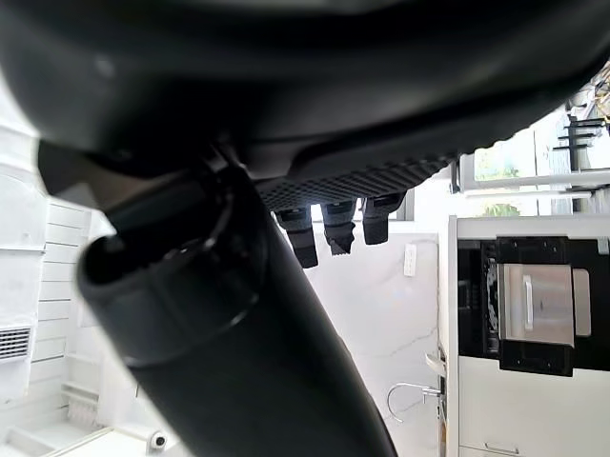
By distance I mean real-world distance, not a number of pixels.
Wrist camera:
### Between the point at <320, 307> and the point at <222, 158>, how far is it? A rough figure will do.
The distance is about 2 inches.

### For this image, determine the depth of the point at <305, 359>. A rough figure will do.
Roughly 3 inches.

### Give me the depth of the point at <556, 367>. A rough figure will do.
Its depth is about 40 inches.

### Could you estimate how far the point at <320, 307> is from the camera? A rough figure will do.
Close to 3 inches.

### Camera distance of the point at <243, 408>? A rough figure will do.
Looks like 3 inches.

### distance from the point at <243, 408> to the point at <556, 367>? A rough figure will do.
Close to 54 inches.

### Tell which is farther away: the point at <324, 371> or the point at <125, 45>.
That's the point at <324, 371>.

